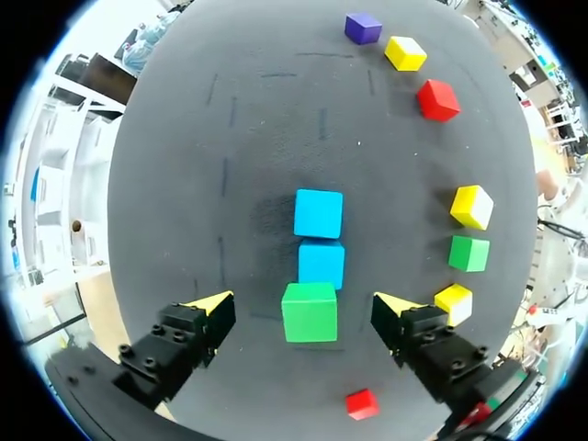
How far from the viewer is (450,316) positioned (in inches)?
4.78

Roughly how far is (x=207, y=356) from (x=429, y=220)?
189 millimetres

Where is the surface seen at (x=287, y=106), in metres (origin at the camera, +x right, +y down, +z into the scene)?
(-0.014, -0.107, 0.150)

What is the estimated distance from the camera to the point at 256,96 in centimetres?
15.1

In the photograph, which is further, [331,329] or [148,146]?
[148,146]

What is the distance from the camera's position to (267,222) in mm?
158

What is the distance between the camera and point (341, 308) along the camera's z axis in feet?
0.518

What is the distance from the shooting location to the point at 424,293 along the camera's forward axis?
152 millimetres

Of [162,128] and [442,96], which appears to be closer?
[442,96]

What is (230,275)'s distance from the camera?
0.534 ft

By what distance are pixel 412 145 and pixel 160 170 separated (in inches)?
10.06

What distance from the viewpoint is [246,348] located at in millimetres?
167

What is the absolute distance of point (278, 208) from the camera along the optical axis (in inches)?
6.15

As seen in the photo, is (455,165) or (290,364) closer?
(455,165)

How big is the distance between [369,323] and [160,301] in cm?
23.4

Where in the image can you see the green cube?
(310, 313)

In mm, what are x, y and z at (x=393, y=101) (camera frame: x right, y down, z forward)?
(87, -118, 143)
